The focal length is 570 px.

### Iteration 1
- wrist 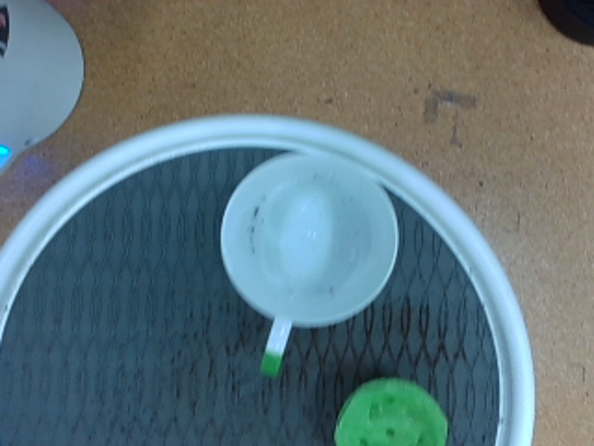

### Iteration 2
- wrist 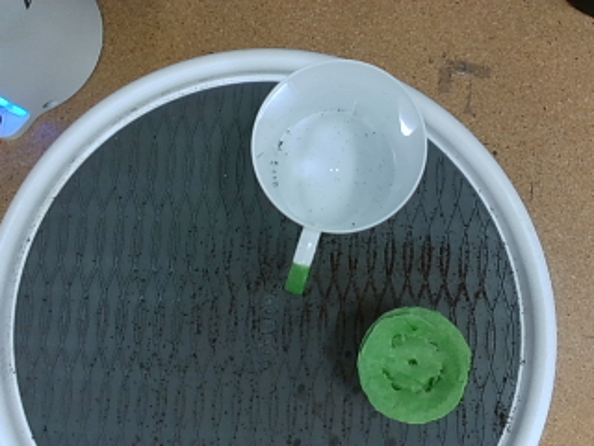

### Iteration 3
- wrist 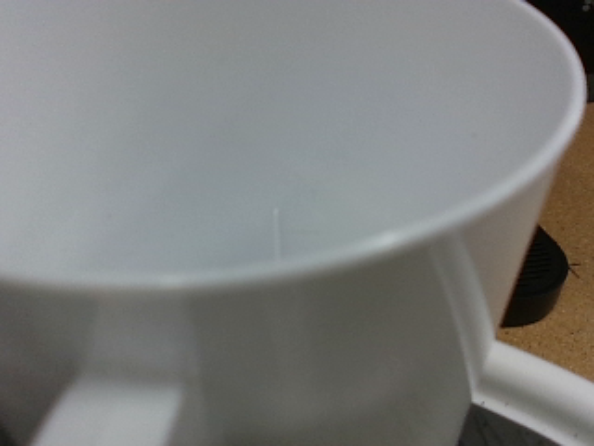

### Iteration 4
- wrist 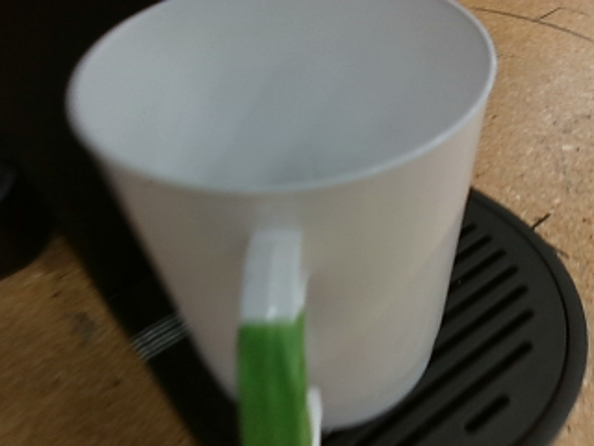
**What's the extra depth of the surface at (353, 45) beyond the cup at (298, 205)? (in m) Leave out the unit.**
0.054

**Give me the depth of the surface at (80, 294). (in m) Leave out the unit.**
0.215

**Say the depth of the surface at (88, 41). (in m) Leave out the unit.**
0.124

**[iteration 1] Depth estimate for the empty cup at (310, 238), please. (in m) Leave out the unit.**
0.301

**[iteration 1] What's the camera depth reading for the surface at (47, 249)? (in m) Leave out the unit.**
0.311

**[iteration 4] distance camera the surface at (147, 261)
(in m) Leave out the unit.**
0.172

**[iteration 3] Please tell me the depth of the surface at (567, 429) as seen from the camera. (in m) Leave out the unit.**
0.145

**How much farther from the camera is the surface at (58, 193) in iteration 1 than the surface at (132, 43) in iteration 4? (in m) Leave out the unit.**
0.189

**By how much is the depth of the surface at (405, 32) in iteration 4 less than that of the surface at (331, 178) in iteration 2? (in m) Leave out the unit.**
0.180

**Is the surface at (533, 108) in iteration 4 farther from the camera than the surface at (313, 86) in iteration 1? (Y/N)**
N.

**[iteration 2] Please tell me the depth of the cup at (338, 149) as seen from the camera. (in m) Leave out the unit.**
0.303

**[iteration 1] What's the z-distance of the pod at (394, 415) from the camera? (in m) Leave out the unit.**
0.274

